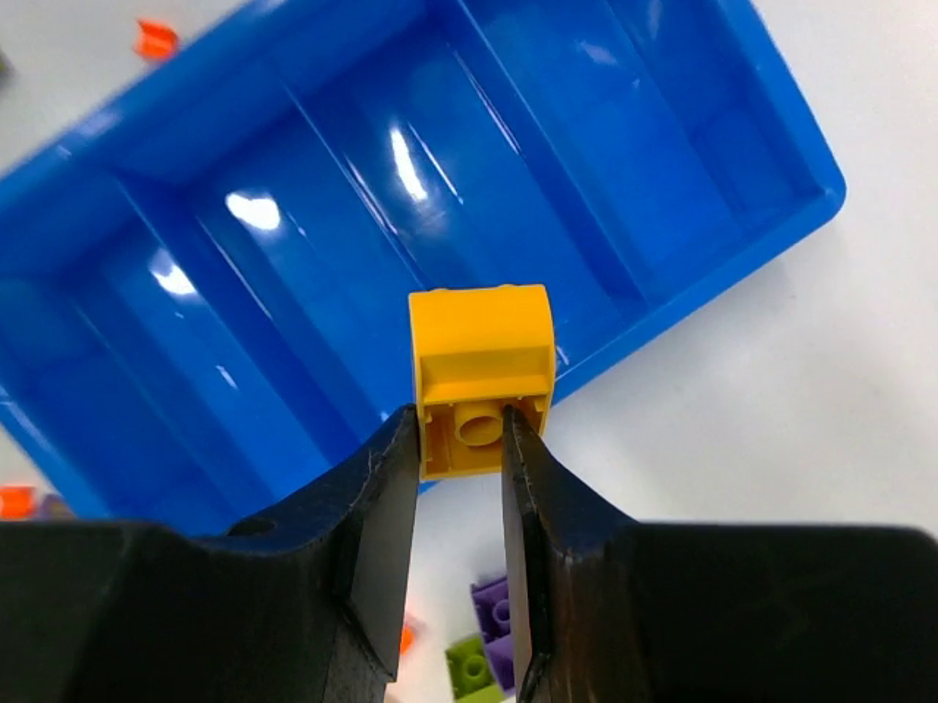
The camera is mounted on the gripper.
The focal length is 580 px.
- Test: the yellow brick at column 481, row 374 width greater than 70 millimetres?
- no
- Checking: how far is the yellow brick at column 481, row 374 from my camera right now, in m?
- 0.132 metres
